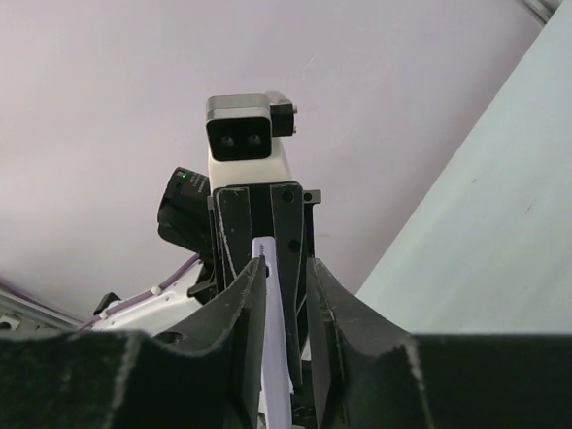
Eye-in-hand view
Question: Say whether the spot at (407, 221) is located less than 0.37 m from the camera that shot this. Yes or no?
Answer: no

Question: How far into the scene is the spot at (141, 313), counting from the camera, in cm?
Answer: I'd say 43.0 cm.

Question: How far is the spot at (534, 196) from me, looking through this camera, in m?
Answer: 0.513 m or so.

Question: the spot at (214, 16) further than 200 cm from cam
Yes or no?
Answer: no

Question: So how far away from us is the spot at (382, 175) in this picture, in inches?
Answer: It's about 31.0 in away.

